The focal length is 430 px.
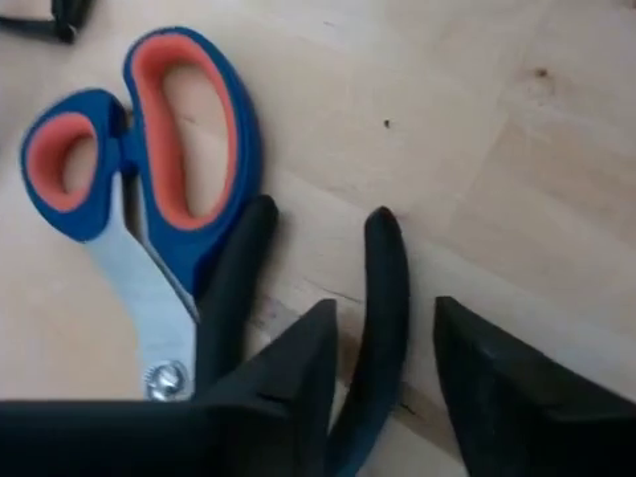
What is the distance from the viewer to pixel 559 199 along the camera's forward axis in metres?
0.10

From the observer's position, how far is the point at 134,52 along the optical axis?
0.14 m

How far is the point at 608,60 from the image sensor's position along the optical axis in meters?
0.10

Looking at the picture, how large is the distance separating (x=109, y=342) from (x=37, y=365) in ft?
0.09

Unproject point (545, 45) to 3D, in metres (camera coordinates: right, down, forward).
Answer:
(0.060, -0.051, 0.109)

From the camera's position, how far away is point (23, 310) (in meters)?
0.14

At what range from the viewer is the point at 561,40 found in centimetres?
10.8

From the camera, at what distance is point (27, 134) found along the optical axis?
15.0 centimetres

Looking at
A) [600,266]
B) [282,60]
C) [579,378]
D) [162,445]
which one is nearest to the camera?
[162,445]

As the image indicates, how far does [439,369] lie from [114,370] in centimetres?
9.2

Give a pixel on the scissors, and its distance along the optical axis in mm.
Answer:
(146, 146), 133 mm

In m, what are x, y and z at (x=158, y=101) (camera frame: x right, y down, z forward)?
(-0.051, -0.044, 0.140)

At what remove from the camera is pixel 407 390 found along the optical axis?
0.10 metres

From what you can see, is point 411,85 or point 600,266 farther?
point 411,85

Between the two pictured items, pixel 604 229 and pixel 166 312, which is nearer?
pixel 604 229

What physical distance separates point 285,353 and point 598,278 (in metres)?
0.07

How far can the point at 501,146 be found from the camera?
4.20 inches

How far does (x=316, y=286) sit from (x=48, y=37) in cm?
14.8
